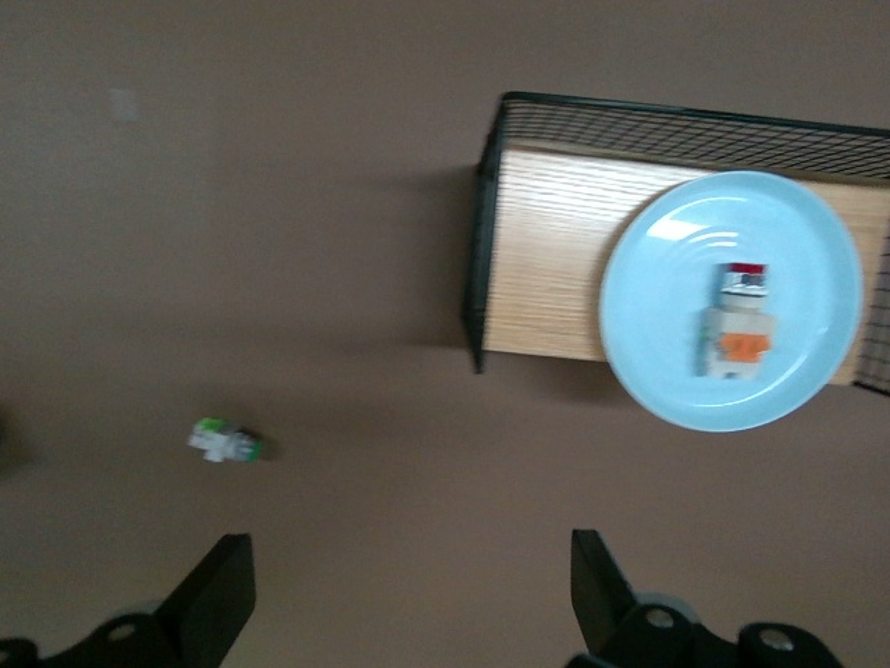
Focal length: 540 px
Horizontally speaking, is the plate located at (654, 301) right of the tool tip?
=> yes
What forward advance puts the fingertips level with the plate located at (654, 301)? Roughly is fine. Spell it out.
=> twenty-three centimetres
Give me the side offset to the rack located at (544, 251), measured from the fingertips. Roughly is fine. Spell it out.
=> right by eight centimetres
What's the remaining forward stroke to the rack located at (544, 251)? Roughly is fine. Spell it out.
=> twenty-four centimetres
